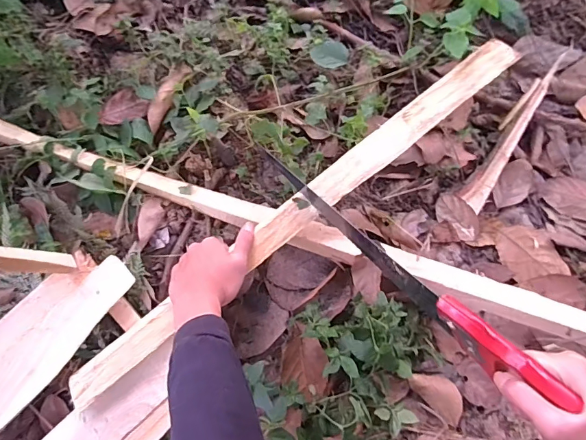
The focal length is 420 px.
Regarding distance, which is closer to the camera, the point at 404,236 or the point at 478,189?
the point at 404,236

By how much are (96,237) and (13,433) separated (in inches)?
10.67

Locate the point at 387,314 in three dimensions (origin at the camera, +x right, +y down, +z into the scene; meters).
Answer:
(0.122, 0.121, 0.545)

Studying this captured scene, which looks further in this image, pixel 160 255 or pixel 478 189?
pixel 478 189

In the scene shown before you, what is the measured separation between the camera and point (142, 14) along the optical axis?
2.442 ft

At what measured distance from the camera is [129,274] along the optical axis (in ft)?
1.884

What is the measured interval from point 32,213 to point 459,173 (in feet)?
2.143

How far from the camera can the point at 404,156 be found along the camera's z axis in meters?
0.673

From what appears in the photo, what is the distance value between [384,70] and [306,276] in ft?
1.199

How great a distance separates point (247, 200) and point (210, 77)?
208mm

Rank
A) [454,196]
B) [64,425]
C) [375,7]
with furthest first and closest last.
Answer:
[375,7] > [454,196] > [64,425]

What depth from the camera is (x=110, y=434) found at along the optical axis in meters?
0.527

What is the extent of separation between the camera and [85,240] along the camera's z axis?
1.937ft

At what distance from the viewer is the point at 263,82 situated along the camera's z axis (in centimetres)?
65.8

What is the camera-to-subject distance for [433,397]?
1.927 feet

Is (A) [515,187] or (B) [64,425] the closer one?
(B) [64,425]

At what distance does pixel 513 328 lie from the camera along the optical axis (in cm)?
61.5

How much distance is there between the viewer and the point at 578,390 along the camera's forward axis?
13.62 inches

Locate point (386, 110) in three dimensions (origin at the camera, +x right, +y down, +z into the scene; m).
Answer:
(0.155, -0.182, 0.703)

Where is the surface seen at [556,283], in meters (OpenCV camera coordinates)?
(0.388, 0.094, 0.623)

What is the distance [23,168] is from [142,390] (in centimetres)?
35.3

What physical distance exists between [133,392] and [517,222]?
0.615 meters

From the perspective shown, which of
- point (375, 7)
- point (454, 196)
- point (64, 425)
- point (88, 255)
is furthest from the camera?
point (375, 7)
